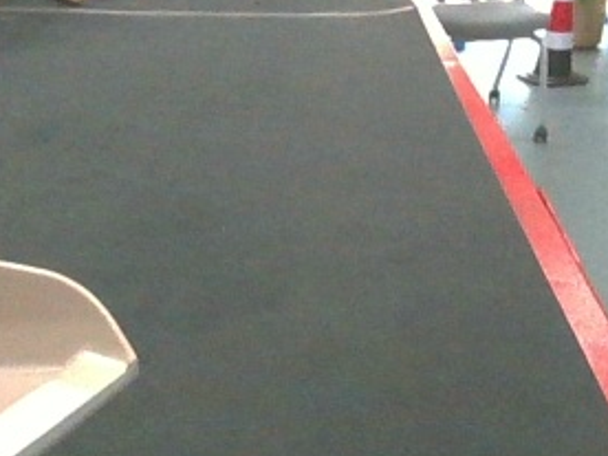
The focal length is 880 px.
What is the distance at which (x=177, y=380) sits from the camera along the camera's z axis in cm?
50.4

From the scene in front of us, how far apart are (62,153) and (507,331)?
498mm

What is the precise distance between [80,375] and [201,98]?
78.0cm

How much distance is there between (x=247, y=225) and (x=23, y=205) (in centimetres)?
19.5

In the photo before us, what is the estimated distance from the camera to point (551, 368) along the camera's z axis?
52.0 cm

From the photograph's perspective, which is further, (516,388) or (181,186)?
(181,186)

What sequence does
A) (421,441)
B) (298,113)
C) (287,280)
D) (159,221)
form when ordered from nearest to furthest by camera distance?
(421,441)
(287,280)
(159,221)
(298,113)

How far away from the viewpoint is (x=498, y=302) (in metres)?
0.601

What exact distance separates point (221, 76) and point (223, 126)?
18.2 centimetres

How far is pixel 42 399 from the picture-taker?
267 mm

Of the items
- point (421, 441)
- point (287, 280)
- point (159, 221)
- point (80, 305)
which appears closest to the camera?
point (80, 305)

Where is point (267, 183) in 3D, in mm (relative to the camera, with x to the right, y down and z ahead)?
(-32, -38, 802)

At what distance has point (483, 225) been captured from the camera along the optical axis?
0.724 m

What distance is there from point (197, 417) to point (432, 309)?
19.6 cm

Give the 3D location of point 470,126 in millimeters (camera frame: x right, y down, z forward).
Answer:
(177, -106, 956)

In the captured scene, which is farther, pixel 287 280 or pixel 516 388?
pixel 287 280

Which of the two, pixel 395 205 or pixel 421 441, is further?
pixel 395 205

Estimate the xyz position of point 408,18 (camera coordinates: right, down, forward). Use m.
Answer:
(0.164, -0.324, 1.425)

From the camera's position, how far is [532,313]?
1.926 ft

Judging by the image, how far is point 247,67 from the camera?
115.5 cm

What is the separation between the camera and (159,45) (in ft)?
4.145

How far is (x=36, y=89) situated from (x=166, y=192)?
36.8cm

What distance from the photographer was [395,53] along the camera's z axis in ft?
3.996
